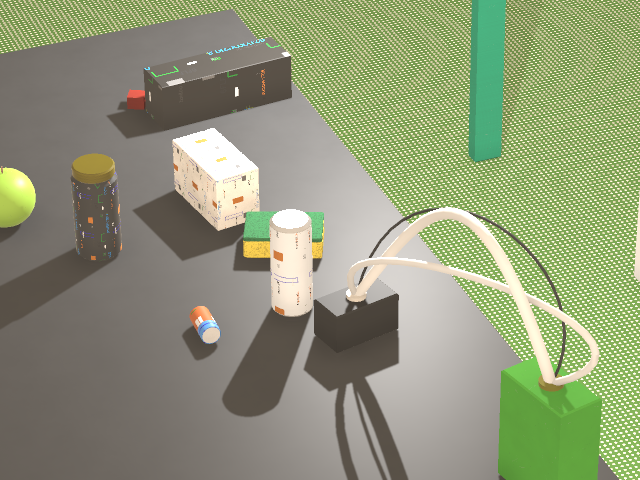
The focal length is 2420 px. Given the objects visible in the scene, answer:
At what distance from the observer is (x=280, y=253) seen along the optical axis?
3.039 metres

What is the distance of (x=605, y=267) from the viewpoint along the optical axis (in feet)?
15.797

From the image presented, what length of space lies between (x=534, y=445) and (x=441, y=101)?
8.929 ft

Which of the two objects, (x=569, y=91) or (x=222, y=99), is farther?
(x=569, y=91)

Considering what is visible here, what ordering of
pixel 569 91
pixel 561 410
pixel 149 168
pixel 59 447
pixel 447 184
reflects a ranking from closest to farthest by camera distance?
pixel 561 410, pixel 59 447, pixel 149 168, pixel 447 184, pixel 569 91

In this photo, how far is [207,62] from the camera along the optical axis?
3.521m

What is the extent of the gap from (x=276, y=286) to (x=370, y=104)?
92.39 inches

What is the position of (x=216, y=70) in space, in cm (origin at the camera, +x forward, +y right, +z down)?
(350.0, -15.0, -24.5)

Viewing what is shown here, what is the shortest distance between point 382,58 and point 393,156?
0.443 meters

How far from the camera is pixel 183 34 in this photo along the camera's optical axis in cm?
375.0

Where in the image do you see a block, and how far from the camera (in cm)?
(136, 99), 354.4 cm

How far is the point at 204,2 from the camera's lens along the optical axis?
5.817 metres

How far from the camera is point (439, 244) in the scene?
16.059 ft

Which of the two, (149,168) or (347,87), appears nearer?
(149,168)

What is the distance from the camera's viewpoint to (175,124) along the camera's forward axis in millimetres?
3501

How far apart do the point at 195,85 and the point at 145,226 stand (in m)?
0.294

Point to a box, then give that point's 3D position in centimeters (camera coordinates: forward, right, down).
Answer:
[215,178], at (322.9, -13.9, -8.2)

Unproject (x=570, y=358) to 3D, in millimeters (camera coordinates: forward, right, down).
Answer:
(4554, 471, 223)

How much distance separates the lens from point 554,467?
8.868ft
